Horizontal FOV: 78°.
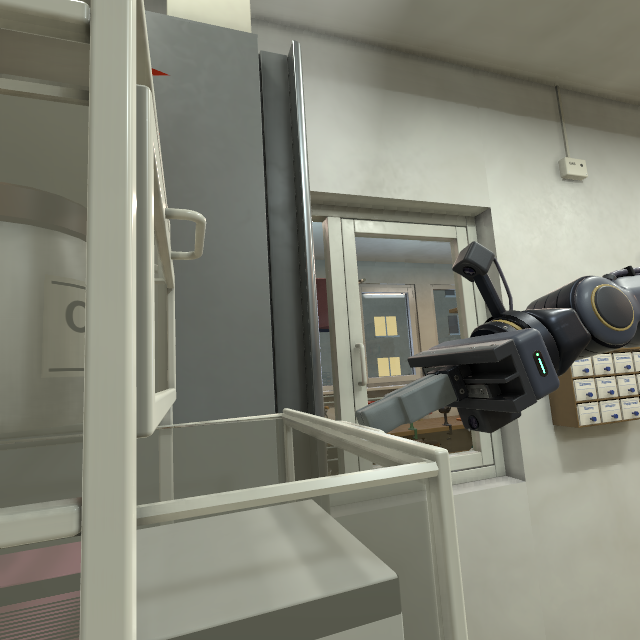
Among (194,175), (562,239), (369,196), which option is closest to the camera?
(194,175)

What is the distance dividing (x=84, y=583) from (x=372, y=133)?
1523 mm

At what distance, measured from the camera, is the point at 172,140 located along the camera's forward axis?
0.506 metres

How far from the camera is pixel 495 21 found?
4.602 feet

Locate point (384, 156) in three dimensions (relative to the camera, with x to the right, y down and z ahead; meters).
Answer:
(0.231, -0.585, 1.413)

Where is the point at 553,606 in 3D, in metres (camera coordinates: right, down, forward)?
(0.801, 0.983, 1.355)

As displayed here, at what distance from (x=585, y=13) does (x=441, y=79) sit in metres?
0.504

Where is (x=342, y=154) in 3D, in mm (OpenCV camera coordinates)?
(77, -569, 1359)

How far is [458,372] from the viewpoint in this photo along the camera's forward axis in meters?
0.301

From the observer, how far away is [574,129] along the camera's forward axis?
175.6cm

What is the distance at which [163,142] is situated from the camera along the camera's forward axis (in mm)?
502

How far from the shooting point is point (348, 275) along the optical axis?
140.0 centimetres

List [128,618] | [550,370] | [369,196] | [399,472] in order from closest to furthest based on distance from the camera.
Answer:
1. [128,618]
2. [399,472]
3. [550,370]
4. [369,196]

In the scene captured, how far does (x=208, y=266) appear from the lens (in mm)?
497

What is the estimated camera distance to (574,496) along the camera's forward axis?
1454 millimetres

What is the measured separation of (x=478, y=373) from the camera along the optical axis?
30.4cm

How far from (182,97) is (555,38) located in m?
1.641

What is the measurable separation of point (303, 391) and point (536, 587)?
54.04 inches

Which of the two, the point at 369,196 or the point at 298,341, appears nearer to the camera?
the point at 298,341

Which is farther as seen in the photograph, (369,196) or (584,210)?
(584,210)

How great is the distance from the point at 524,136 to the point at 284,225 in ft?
5.069

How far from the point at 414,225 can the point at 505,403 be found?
4.398ft
